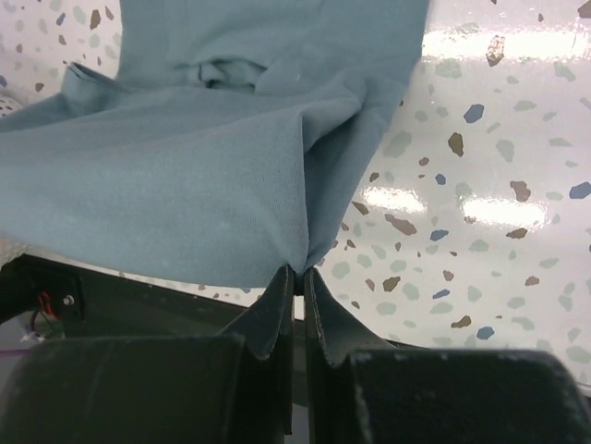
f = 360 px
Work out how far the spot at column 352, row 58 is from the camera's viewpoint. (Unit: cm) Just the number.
28.9
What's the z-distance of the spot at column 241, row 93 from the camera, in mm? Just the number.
316
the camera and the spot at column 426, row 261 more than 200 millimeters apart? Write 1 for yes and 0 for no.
1
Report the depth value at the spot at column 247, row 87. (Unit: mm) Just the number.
321
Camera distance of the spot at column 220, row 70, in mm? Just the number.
325
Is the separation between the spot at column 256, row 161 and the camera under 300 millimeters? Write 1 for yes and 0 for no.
1
